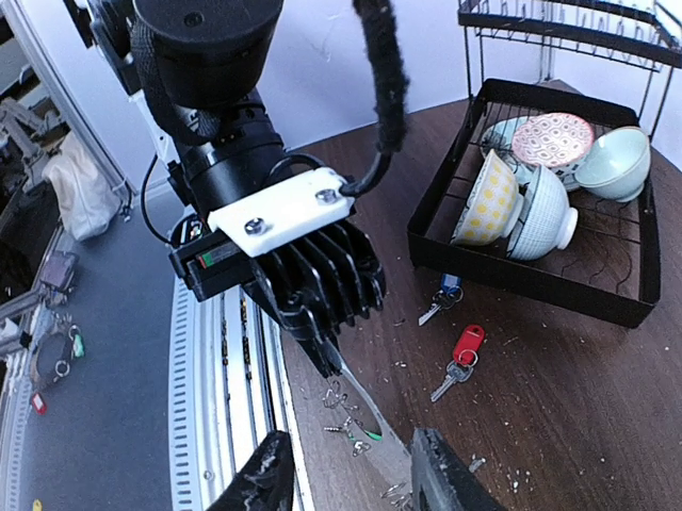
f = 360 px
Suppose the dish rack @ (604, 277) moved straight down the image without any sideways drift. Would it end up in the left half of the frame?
no

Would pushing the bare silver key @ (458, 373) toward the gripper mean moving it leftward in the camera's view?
yes

